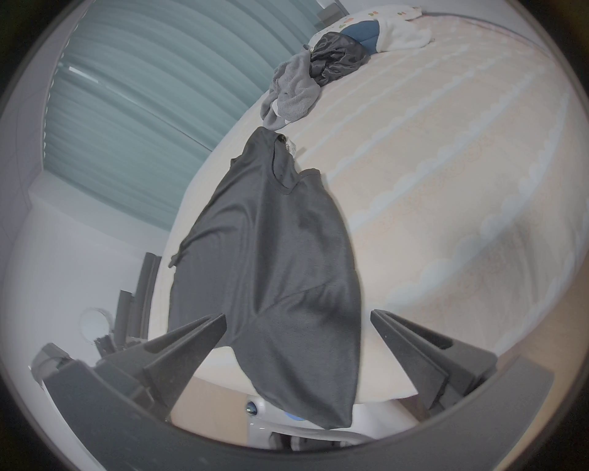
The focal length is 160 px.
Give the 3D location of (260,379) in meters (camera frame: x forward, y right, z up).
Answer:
(0.136, -0.037, -0.157)

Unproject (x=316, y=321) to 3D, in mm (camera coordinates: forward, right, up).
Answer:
(129, 20, -76)

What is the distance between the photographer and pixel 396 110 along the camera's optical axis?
0.15m

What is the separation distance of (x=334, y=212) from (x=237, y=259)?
16.7 centimetres

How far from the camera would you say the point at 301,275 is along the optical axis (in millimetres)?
159

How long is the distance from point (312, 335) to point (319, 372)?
0.108 ft

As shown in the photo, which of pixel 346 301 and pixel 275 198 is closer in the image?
pixel 346 301

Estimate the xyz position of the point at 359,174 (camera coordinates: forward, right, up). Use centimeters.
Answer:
(16.1, 7.2, 6.7)

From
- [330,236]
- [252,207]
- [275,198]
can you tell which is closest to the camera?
[330,236]

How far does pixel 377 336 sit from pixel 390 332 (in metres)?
0.04

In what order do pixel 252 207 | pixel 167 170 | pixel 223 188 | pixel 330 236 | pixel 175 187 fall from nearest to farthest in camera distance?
pixel 330 236 < pixel 252 207 < pixel 223 188 < pixel 167 170 < pixel 175 187

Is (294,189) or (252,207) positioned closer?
(294,189)

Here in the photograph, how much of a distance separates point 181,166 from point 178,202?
58.8 cm

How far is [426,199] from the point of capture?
0.349ft

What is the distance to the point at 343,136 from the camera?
0.652 feet

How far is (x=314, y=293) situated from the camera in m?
0.14

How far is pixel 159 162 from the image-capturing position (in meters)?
1.35

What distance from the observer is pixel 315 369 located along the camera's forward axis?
0.11 meters

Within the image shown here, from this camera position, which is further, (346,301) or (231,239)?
(231,239)

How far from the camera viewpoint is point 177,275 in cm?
46.4

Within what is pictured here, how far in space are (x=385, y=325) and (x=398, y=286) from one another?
0.141 feet

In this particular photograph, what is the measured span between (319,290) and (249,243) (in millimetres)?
140

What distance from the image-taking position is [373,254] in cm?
12.3
